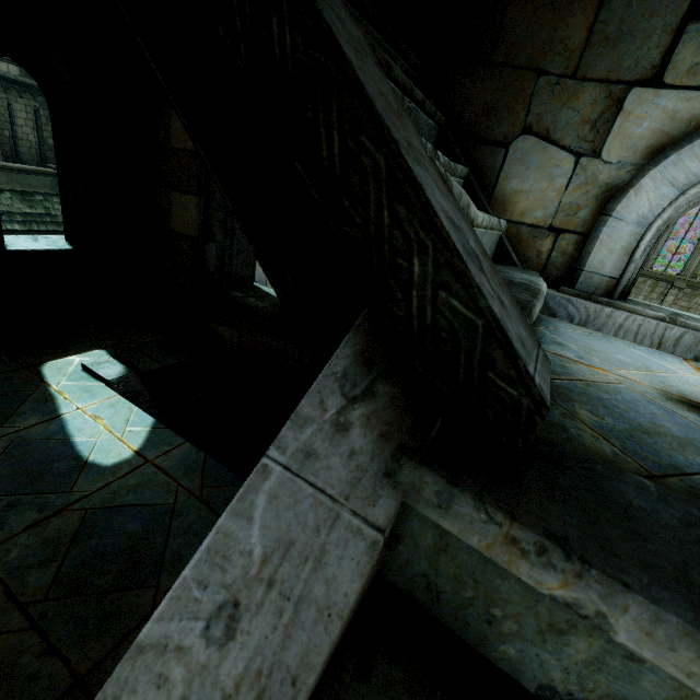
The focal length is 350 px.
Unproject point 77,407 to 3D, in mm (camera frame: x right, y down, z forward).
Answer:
(-2359, 496, 3025)

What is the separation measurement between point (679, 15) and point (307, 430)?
3.05 metres

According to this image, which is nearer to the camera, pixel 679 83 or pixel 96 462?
pixel 679 83

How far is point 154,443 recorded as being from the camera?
2836 millimetres

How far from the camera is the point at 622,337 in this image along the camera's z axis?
2.18 m

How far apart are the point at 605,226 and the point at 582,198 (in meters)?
0.25

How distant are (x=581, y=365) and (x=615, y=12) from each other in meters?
2.20

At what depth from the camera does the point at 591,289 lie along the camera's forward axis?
7.98ft

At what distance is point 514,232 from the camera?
2607mm

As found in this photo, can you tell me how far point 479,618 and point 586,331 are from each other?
2.05m

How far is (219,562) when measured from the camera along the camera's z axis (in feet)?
1.96

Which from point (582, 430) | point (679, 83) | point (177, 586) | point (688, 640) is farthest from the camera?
point (679, 83)

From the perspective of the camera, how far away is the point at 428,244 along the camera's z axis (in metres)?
0.61

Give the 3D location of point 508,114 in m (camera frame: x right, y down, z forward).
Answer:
(1.10, -1.64, 2.44)

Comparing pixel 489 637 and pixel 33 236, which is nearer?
pixel 489 637

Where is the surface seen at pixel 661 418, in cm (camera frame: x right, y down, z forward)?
(104, 23, 117)

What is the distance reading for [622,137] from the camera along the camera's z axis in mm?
2188

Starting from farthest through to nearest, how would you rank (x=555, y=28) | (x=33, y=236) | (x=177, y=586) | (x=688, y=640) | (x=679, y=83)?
(x=33, y=236) > (x=555, y=28) > (x=679, y=83) > (x=177, y=586) > (x=688, y=640)

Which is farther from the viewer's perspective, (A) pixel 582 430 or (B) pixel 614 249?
(B) pixel 614 249

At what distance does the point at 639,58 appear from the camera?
207cm

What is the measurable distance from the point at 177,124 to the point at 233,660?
15.9 ft

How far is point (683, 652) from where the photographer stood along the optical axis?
0.45 meters

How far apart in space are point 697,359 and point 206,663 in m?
2.74
